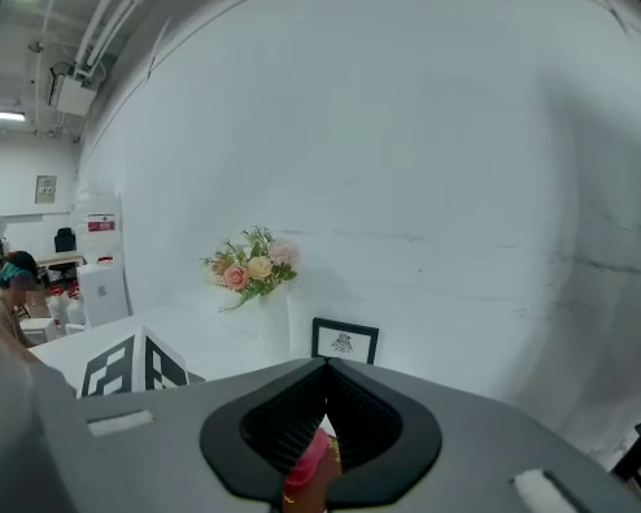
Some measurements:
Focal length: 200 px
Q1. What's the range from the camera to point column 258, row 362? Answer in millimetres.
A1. Somewhere near 522 millimetres.

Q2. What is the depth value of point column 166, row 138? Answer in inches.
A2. Maybe 25.5 inches.

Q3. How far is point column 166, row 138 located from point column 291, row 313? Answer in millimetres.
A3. Looks like 888 millimetres.

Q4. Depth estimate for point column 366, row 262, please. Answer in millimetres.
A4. 397 millimetres.

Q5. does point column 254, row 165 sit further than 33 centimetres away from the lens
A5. Yes

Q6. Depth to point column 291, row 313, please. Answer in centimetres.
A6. I'd estimate 47.5 centimetres.

